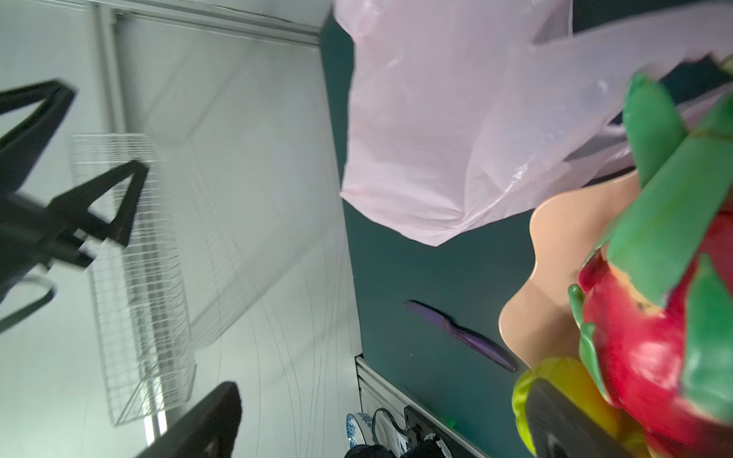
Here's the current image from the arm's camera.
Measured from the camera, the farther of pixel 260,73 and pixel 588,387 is pixel 260,73.
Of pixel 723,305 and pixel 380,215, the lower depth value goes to pixel 723,305.
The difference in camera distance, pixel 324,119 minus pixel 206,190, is 112 millimetres.
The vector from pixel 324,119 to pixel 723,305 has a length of 712 millimetres.
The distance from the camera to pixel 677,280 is 117 millimetres.
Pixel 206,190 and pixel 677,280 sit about 672 millimetres from each other.
